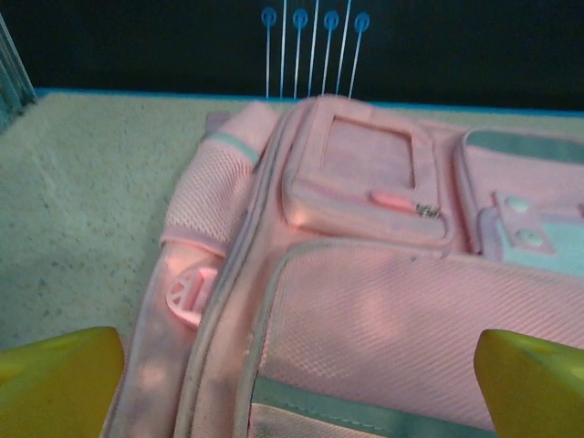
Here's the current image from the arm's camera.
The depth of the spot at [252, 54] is 44.1 cm.
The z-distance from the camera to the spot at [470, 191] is 25.4 cm.
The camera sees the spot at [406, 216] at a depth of 22.4 cm.
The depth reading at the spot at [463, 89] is 48.3 cm.
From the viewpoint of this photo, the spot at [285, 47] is 43.6 cm away.
